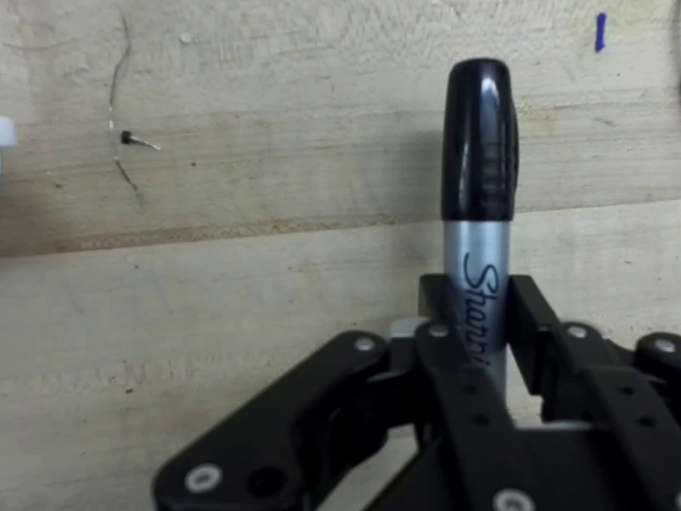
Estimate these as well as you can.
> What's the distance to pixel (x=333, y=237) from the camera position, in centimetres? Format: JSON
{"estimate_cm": 20.6}
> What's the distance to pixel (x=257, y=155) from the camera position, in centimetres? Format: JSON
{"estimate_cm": 19.9}
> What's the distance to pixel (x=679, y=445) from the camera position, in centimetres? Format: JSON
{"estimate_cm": 7.8}
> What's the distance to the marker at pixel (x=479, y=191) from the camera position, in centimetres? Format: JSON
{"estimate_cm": 15.4}
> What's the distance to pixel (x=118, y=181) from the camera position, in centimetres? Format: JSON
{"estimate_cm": 19.9}
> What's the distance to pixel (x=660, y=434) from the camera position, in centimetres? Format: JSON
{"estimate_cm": 8.1}
